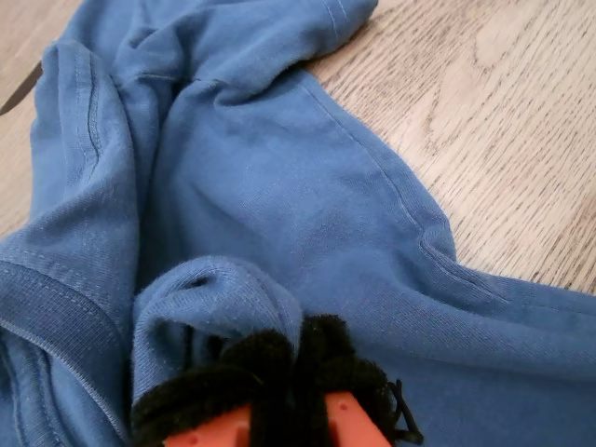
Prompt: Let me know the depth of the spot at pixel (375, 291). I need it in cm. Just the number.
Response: 10.7

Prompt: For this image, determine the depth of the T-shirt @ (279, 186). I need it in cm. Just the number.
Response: 12.9

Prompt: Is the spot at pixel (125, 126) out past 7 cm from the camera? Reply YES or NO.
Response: YES

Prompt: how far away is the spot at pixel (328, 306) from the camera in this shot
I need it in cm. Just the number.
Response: 11.1

